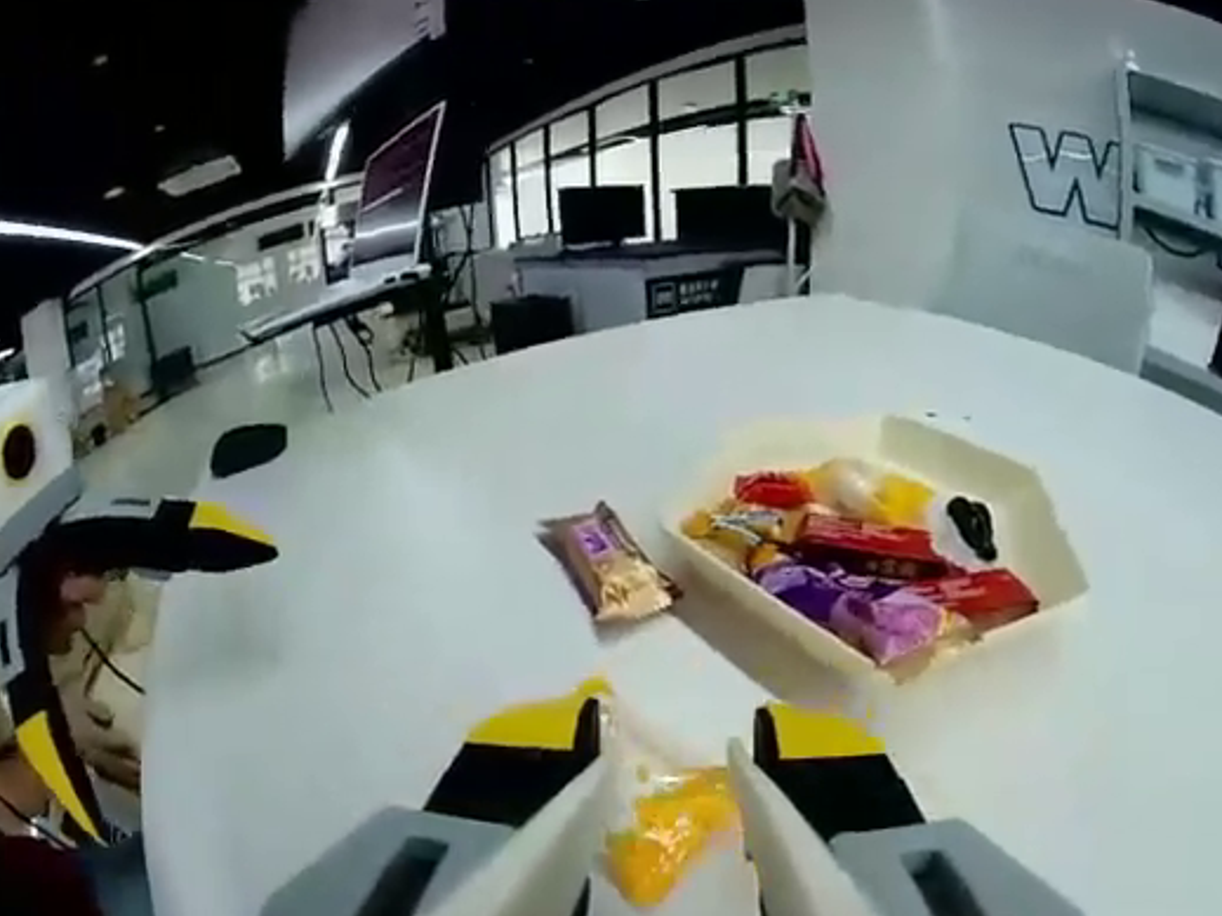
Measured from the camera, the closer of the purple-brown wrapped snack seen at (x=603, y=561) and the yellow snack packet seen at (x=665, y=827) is the yellow snack packet.
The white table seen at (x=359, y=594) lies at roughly 8.6 inches from the camera.
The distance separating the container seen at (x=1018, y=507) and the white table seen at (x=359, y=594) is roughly 14.3 inches.
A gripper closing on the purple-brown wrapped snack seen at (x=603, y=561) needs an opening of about 1.3 inches.
